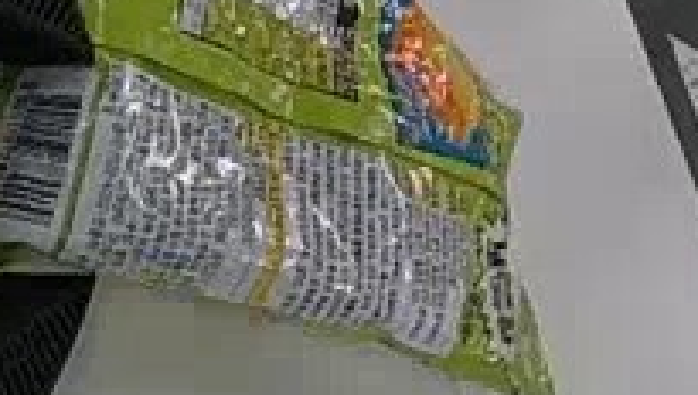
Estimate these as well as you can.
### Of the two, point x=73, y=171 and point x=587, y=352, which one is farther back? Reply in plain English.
I think point x=587, y=352.

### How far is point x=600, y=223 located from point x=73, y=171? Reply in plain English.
About 30.0cm, straight-line.

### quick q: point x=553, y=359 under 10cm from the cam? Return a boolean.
False

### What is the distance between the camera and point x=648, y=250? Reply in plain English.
Maybe 41.2cm.

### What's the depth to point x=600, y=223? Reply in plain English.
Depth: 39.8cm.

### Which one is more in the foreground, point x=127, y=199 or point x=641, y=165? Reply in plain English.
Point x=127, y=199 is closer to the camera.

